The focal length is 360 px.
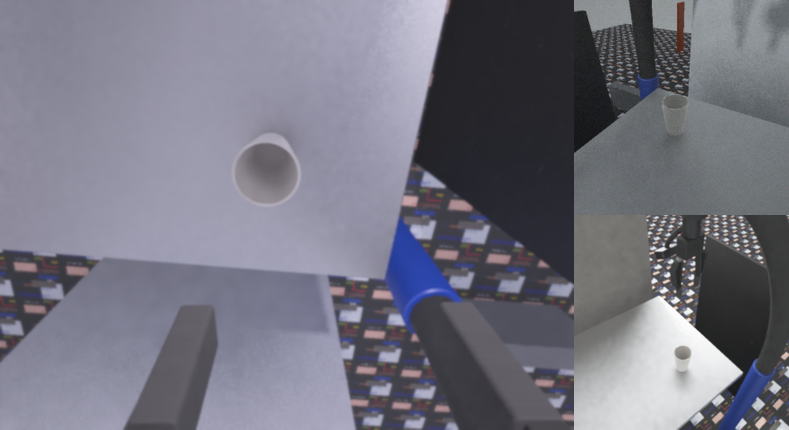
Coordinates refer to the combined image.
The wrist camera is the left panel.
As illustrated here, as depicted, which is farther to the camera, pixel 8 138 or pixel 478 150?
pixel 478 150

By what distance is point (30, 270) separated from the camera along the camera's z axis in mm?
1550

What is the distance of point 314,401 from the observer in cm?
71.4

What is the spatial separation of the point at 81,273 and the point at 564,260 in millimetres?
1674

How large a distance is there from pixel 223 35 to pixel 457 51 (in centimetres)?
92.4

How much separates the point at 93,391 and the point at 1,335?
1.416 meters

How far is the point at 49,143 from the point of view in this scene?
45.6 cm

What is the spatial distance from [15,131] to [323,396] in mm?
691

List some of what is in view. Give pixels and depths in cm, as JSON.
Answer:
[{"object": "cup", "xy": [266, 171], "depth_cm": 45.8}]

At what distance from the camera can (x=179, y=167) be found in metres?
0.467

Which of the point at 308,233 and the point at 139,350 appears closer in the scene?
the point at 308,233

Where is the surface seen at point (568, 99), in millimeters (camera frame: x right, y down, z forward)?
(497, -205, 629)

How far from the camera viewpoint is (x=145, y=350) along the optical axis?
0.798m

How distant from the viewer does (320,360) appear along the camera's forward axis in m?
0.817

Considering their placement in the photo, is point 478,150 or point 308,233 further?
point 478,150

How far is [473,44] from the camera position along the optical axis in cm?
97.6

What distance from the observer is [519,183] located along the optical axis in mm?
740

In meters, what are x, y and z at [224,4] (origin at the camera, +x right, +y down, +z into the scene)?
(-0.068, -0.234, 0.395)
